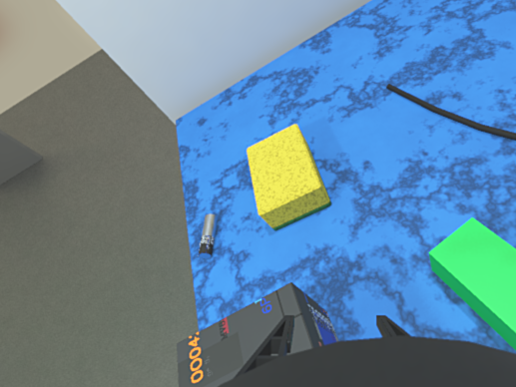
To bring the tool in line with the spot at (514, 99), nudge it right.
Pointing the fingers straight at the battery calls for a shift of 0.12 metres to the left and 0.01 metres up.
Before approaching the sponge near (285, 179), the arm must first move 0.04 metres to the left and 0.07 metres up.
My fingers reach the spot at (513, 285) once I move 0.11 metres to the right, 0.00 metres up and 0.05 metres forward.
